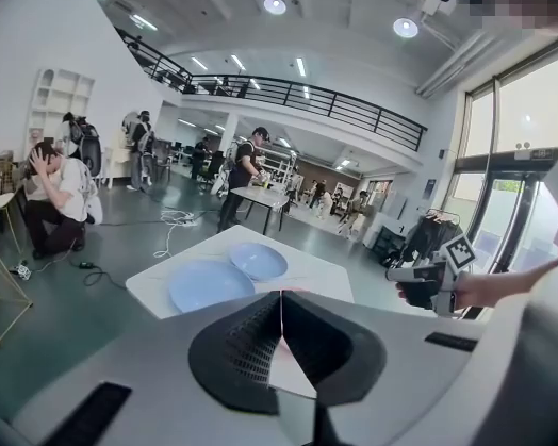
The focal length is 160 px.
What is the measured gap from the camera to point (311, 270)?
0.728m

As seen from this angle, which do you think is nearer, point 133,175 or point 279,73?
point 133,175

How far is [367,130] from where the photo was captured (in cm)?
366.6

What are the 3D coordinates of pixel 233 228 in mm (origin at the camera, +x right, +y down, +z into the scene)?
(-265, 32, 917)

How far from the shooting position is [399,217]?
3806 mm

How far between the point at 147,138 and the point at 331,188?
5.612 m

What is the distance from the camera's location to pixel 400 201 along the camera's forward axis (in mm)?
3911

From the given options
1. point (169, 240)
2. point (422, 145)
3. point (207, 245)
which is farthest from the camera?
point (422, 145)

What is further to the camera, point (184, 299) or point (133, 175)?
point (133, 175)

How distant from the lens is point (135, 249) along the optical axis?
4.774 ft

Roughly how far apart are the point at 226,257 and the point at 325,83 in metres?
5.638

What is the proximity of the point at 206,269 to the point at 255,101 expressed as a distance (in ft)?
17.627

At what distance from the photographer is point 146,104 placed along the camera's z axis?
102.08 inches

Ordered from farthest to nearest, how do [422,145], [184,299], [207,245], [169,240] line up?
[422,145] → [169,240] → [207,245] → [184,299]

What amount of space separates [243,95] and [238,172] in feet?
13.838

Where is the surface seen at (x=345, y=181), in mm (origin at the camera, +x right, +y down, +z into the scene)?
(2411, -1494, 5426)

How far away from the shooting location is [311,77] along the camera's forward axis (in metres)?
3.923

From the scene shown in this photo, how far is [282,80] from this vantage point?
13.336ft

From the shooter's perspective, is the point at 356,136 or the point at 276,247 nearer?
the point at 276,247

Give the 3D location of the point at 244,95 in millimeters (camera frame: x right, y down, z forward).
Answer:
(-1174, -4310, 4437)

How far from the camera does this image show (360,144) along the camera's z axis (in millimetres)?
3819

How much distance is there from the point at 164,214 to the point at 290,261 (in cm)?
258.5

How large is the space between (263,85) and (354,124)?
3185 mm
